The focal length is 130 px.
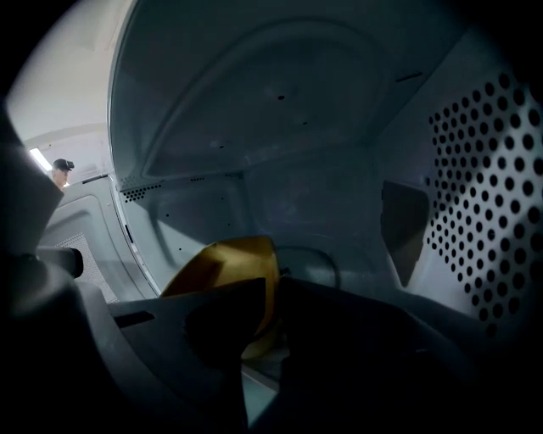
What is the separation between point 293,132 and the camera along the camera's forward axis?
16.3 centimetres

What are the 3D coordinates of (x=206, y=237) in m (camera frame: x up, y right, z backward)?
(-0.051, -0.144, -0.254)

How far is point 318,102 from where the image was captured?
0.097 meters

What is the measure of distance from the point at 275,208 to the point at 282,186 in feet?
0.199

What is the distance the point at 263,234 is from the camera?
33.9 centimetres

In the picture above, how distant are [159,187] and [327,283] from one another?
0.284m

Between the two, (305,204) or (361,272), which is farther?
(305,204)

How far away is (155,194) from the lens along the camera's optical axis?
0.512ft

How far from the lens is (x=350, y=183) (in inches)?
8.01

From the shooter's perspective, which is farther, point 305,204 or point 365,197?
point 305,204

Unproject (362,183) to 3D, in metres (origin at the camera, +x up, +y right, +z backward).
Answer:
(0.053, 0.152, -0.189)

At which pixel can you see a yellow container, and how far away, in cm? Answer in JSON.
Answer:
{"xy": [224, 264], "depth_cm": 19.2}

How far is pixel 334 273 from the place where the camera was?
0.532ft

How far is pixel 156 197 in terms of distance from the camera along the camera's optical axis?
15.8 centimetres

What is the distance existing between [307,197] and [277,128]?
0.153 m

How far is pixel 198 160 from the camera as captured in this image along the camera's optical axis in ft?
0.582

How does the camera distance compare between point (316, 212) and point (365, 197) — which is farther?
point (316, 212)

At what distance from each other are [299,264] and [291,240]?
89 millimetres
